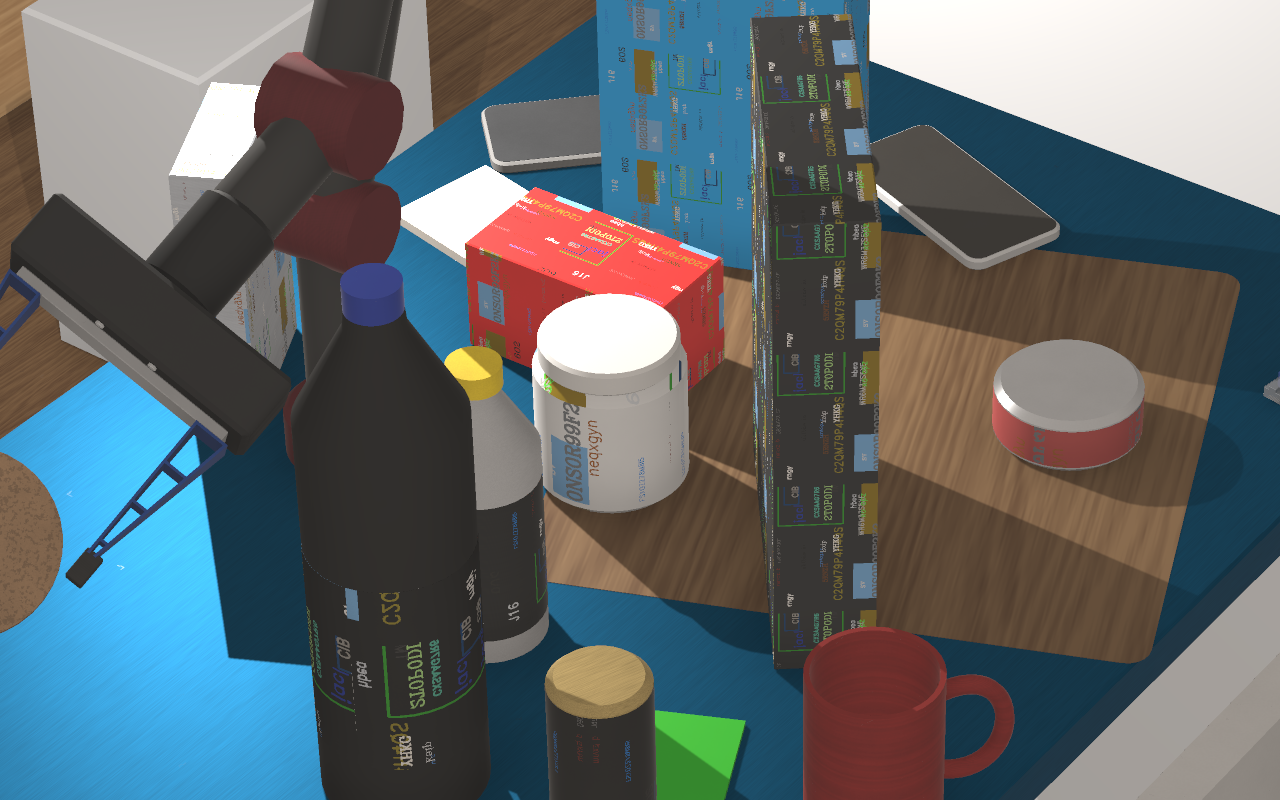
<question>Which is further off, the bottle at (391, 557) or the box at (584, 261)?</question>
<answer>Out of the bottle at (391, 557) and the box at (584, 261), the one further from the camera is the box.</answer>
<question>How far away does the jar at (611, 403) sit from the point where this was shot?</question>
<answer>The z-distance from the camera to the jar at (611, 403) is 2.4 meters.</answer>
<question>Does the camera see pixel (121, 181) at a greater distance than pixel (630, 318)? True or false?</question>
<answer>true</answer>
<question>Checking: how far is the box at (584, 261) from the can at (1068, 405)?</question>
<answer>The direct distance between the box at (584, 261) and the can at (1068, 405) works out to 0.3 meters.</answer>
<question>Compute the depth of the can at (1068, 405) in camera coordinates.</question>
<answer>The camera is separated from the can at (1068, 405) by 2.5 meters.</answer>
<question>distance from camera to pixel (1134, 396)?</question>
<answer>Looking through the camera, pixel (1134, 396) is about 2.5 meters away.</answer>
